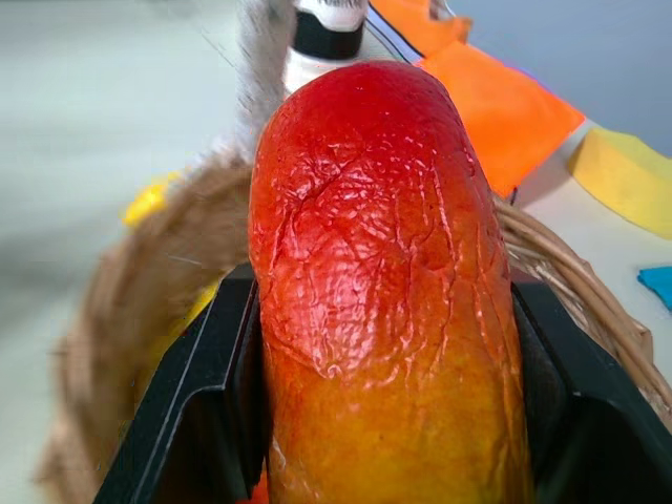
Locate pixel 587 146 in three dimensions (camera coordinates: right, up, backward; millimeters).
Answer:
(238, 98, -381)

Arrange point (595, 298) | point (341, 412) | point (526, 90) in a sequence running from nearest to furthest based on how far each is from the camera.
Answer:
point (341, 412), point (595, 298), point (526, 90)

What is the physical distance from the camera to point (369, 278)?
60 mm

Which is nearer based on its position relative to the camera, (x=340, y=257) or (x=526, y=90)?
(x=340, y=257)

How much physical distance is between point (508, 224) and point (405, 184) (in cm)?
12.9

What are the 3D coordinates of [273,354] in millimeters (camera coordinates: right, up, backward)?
(-9, -16, -64)

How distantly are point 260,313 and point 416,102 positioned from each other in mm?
46

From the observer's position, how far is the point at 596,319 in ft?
0.504

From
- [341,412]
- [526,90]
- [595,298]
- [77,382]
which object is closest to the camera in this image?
[341,412]

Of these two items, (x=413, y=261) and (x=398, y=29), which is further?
(x=398, y=29)

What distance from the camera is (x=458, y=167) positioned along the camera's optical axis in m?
0.069

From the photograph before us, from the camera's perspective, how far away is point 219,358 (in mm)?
61

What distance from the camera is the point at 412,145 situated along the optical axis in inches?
2.69

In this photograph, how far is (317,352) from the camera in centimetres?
6.0

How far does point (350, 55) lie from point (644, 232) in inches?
12.37

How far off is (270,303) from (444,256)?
0.091 ft

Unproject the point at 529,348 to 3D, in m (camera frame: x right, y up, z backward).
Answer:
(0.031, -0.015, -0.064)

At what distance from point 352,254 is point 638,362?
4.87 inches

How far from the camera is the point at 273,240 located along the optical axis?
0.223ft

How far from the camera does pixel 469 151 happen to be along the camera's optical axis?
7.5 cm

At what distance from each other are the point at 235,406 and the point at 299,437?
10mm

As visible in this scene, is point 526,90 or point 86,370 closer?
point 86,370

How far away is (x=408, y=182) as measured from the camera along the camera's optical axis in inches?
2.57
